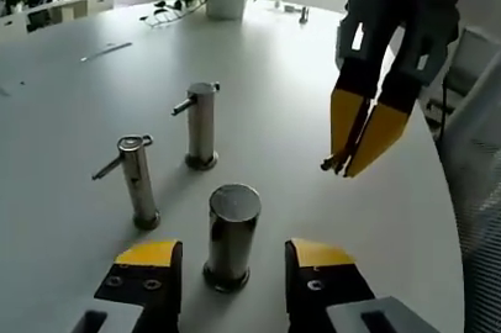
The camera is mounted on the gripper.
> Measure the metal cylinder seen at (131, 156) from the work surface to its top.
0.064 meters.
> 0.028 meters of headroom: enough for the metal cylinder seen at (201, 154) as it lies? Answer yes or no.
No.
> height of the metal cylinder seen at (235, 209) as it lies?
0.065 meters.
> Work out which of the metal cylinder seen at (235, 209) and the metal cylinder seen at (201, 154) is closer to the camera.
The metal cylinder seen at (235, 209).
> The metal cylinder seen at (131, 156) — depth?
0.122 meters.
